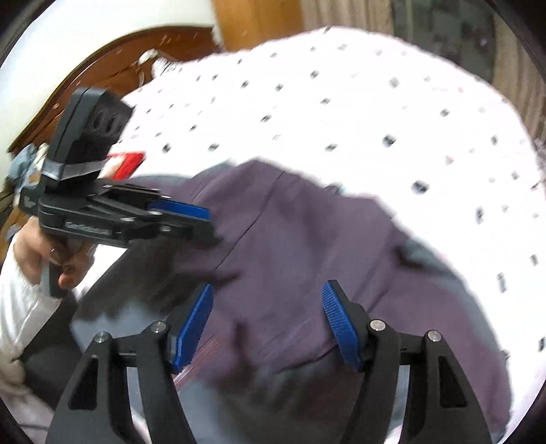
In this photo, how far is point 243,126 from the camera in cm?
45.4

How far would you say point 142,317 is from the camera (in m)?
0.19

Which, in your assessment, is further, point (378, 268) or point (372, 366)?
point (378, 268)

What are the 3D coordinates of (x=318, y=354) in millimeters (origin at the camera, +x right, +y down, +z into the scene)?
(45, 110, 158)

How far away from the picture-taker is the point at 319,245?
208mm

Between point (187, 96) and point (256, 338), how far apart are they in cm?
94.4

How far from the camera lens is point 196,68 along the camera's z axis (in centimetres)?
70.0

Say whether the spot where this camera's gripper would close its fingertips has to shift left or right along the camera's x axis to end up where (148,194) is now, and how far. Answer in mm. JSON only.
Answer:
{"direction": "left", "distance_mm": 87}

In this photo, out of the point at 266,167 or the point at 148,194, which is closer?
the point at 148,194

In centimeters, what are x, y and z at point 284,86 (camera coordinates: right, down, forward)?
(5.6, -46.2, 56.6)

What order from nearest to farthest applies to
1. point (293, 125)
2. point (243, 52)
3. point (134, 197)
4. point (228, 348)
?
point (134, 197)
point (228, 348)
point (293, 125)
point (243, 52)

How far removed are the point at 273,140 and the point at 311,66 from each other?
394 mm

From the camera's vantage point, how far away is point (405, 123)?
0.37 metres

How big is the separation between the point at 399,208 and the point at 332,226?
0.12m

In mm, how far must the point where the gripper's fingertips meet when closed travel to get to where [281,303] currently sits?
69

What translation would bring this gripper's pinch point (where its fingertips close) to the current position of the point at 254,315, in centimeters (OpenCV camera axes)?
(-1.3, 4.5, 6.0)

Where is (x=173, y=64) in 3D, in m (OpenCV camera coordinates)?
(-0.638, -1.132, 1.000)

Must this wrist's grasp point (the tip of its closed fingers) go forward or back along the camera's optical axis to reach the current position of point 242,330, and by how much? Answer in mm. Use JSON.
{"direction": "forward", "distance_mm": 53}

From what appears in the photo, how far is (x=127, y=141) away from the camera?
1.995ft

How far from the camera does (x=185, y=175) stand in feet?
1.24

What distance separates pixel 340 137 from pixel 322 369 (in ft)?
1.23

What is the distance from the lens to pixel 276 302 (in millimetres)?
190

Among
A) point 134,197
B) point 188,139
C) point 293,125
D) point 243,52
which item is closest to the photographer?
point 134,197

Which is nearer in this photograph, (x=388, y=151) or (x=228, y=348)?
(x=228, y=348)

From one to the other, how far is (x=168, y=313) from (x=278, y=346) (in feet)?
0.38

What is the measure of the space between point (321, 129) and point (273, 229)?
0.27 meters

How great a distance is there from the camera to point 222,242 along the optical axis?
23.1 centimetres
